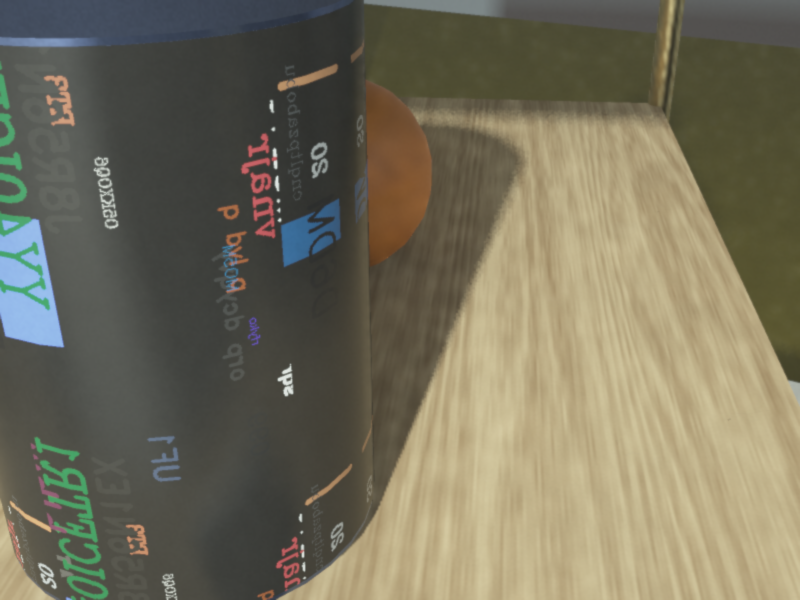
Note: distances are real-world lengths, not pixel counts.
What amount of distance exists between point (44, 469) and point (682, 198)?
262mm

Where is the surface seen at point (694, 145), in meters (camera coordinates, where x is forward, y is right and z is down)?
(3.274, 1.011, -0.531)

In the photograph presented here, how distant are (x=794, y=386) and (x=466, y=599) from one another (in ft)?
1.584

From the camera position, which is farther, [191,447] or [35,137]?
[191,447]

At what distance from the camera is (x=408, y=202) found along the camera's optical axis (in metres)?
0.275

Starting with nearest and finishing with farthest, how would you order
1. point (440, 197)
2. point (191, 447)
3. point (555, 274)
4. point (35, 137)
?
point (35, 137), point (191, 447), point (555, 274), point (440, 197)

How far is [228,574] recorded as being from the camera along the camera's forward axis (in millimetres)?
165

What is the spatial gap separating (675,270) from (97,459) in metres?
0.203

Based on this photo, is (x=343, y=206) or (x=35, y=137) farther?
(x=343, y=206)

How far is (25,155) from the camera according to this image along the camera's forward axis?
0.418 ft

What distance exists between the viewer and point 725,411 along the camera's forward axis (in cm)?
23.1

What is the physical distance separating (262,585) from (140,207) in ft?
0.246

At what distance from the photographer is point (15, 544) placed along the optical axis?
0.583ft

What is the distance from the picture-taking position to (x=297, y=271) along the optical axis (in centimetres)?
14.8

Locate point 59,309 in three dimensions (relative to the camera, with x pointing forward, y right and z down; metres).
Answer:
(0.139, -0.049, 0.001)

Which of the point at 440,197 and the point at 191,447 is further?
the point at 440,197

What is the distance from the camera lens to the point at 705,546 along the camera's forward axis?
0.624ft

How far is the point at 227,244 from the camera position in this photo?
0.138m

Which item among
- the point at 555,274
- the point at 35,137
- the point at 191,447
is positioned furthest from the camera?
the point at 555,274

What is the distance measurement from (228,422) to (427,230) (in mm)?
185

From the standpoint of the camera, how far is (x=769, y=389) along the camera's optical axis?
0.240 metres

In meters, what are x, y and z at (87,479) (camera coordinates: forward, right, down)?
(0.153, -0.050, 0.029)

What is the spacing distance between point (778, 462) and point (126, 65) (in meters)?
0.165
